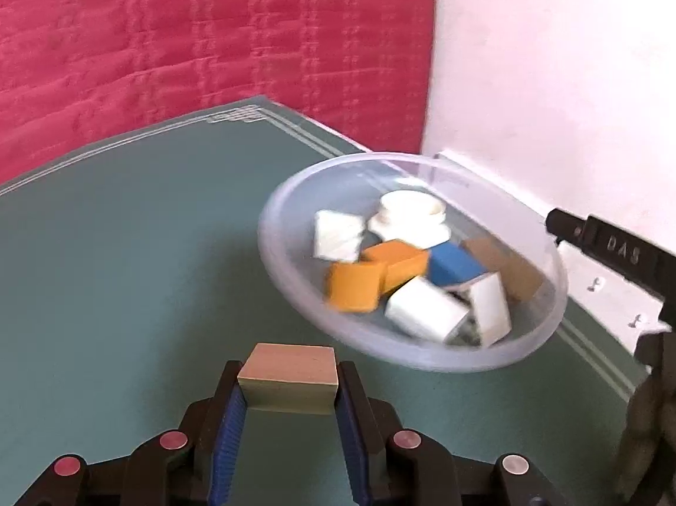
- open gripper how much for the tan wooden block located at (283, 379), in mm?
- 31 millimeters
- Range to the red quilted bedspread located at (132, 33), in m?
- 0.41 meters
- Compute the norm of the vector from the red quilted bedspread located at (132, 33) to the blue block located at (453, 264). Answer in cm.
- 52 centimeters
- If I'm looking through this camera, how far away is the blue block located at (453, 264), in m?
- 0.23 meters
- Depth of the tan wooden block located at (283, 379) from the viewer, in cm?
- 11 centimeters
